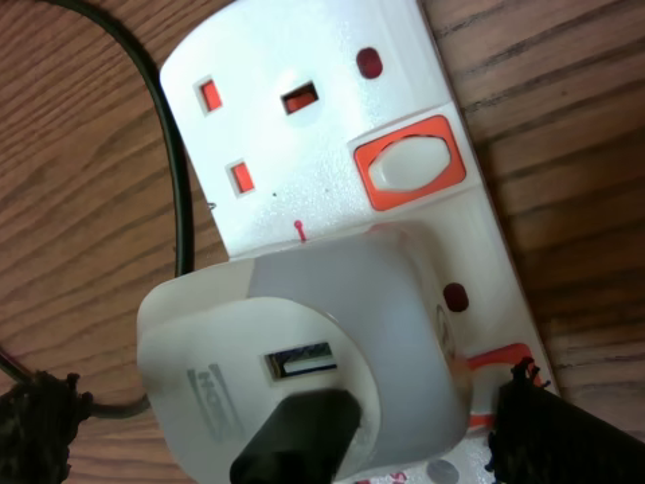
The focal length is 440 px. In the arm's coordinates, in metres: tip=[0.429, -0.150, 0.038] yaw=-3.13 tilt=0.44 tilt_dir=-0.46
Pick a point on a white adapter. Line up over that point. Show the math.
White adapter: at (315, 316)
Going straight down, the gripper lands at: (288, 400)
Error right in the image ≈ 0.010 m
Error up in the image ≈ 0.026 m
Image right, in the arm's axes = (cos(yaw), sin(yaw)) = (cos(-3.13), sin(-3.13)) = (-1.000, -0.012)
Image up, in the arm's axes = (-sin(yaw), cos(yaw)) = (0.012, -1.000)
Move = error right × image right + error up × image up = 0.010 × (-1.000, -0.012) + 0.026 × (0.012, -1.000) = (-0.010, -0.026) m
New position = tip + move = (0.429, -0.150) + (-0.010, -0.026) = (0.419, -0.176) m
Length of the move = √((-0.010)² + (-0.026)²) = 0.028 m
Already lined up (within 0.02 m)? 0.028 ≥ 0.02, so no
